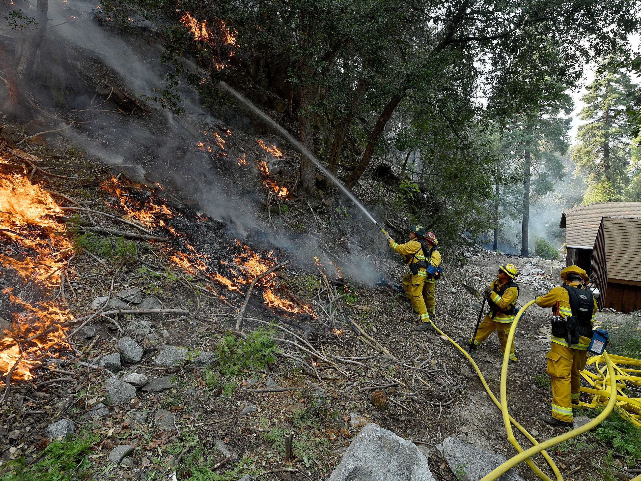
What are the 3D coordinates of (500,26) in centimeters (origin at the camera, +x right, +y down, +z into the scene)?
(439, -524, 751)

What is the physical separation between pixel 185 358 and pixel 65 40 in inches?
456

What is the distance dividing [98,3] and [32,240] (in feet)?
39.3

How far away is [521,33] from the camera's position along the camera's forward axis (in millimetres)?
7400

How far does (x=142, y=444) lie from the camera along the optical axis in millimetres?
2864

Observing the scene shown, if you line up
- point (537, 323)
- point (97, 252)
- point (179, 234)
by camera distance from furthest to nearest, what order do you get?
1. point (537, 323)
2. point (179, 234)
3. point (97, 252)

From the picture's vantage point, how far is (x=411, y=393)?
483cm

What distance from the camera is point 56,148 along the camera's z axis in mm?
6369

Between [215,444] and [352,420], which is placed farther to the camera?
[352,420]

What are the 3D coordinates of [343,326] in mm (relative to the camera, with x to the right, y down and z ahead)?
(445, 1688, 5947)

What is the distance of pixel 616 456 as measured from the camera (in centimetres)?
412

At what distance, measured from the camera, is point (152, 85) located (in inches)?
396

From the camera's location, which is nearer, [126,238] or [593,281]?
[126,238]

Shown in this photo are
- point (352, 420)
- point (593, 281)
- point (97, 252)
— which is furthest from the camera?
point (593, 281)

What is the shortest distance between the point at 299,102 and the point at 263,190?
3518 millimetres

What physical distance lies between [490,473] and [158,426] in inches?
133

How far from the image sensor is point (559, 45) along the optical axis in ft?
24.6

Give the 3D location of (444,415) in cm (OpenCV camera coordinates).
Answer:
(188, 265, 463)

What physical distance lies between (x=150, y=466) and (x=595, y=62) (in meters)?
11.7

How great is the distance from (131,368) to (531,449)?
4.62m

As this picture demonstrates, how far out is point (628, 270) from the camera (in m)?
11.5

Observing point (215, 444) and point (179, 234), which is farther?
point (179, 234)

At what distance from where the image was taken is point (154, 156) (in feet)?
24.9
